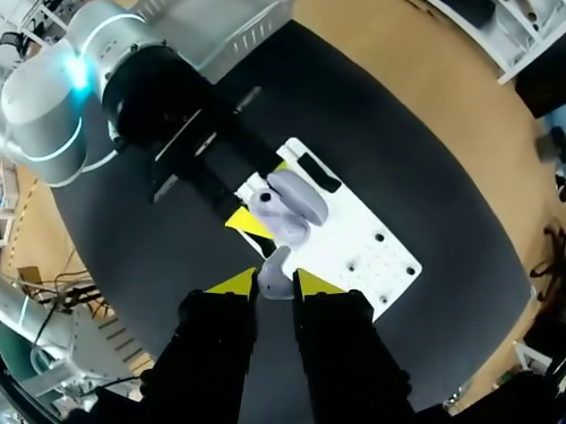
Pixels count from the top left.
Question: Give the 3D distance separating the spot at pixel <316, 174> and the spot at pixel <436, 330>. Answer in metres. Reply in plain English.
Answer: The actual distance between the spot at pixel <316, 174> and the spot at pixel <436, 330> is close to 0.363m.

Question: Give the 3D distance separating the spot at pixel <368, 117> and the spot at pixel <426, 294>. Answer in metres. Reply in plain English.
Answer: The actual distance between the spot at pixel <368, 117> and the spot at pixel <426, 294> is close to 0.315m.

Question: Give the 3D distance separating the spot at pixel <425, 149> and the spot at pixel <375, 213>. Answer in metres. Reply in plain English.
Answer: The actual distance between the spot at pixel <425, 149> and the spot at pixel <375, 213> is close to 0.142m.

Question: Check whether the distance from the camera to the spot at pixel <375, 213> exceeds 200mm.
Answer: yes

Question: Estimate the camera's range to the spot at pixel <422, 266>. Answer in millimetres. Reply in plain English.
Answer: The spot at pixel <422, 266> lies at roughly 339mm from the camera.

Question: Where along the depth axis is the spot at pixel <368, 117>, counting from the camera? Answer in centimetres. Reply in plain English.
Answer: The distance between the lens and the spot at pixel <368, 117> is 34.8cm.

